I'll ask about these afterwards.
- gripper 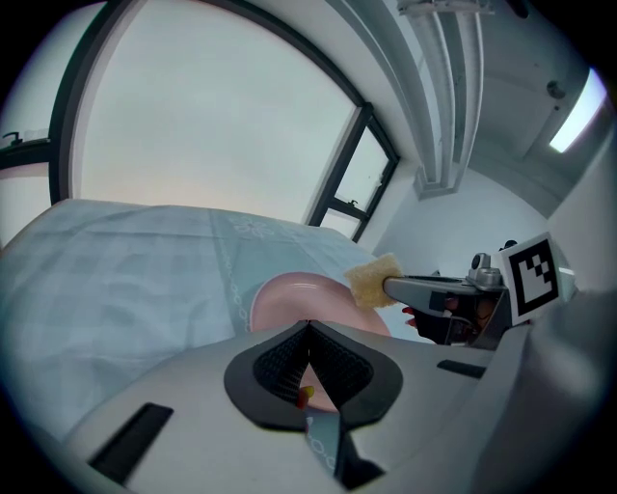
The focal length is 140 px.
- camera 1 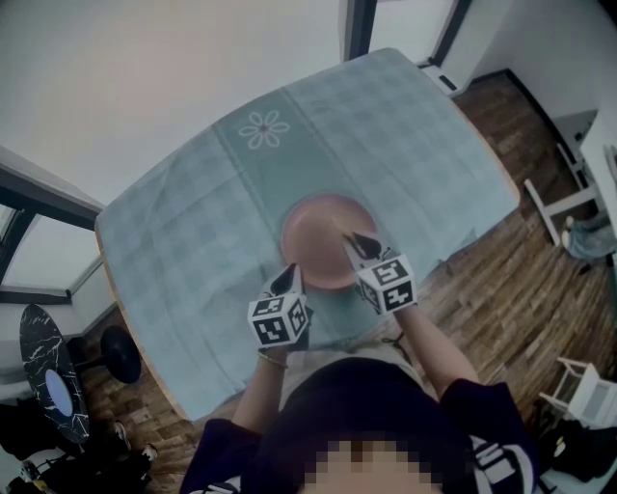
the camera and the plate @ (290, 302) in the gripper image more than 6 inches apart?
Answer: Yep
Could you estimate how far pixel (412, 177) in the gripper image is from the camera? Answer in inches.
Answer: 55.5
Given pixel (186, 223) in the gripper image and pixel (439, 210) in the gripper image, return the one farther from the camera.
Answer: pixel (439, 210) in the gripper image
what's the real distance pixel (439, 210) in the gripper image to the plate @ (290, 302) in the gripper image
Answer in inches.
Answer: 108.8
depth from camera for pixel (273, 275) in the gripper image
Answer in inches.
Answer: 12.3
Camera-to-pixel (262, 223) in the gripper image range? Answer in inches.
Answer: 21.9
